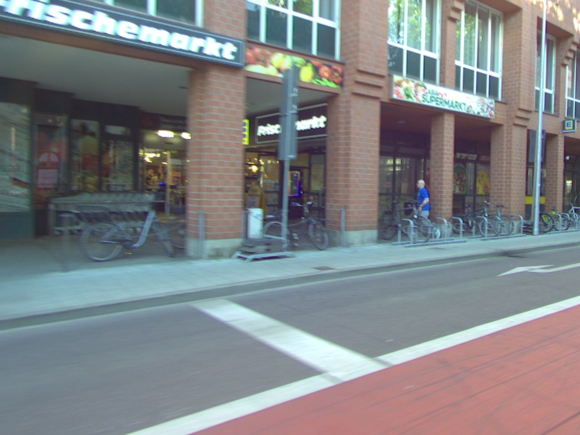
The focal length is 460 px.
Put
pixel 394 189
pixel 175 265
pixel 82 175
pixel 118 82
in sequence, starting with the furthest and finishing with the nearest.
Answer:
pixel 394 189 → pixel 82 175 → pixel 118 82 → pixel 175 265

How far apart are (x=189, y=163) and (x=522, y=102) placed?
38.1ft

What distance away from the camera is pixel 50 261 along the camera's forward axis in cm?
856

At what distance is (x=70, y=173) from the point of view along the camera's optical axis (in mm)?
12473

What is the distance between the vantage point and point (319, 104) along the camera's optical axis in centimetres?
1204

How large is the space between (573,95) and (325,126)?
1565 cm

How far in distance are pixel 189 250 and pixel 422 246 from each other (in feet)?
18.4

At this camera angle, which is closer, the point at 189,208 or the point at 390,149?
the point at 189,208

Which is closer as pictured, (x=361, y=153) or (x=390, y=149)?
(x=361, y=153)

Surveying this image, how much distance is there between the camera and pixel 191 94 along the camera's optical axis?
9.43m

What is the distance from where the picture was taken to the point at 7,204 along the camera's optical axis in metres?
11.0

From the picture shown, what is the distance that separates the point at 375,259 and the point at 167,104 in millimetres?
7897

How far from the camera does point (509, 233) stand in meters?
14.2

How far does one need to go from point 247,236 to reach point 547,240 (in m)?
9.31

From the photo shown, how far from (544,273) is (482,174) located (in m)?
13.8

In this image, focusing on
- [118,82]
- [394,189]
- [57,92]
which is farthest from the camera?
[394,189]

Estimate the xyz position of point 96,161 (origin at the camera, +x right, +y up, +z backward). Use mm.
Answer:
(-5521, 1555, -13714)

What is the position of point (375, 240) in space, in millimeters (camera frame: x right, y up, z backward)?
(2209, -564, -11751)

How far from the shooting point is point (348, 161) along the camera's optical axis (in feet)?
36.7

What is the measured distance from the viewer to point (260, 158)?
17.6 meters

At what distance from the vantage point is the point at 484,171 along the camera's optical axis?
847 inches

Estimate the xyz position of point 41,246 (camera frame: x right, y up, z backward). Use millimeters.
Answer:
(-5199, -569, -10262)

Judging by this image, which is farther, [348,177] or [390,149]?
[390,149]
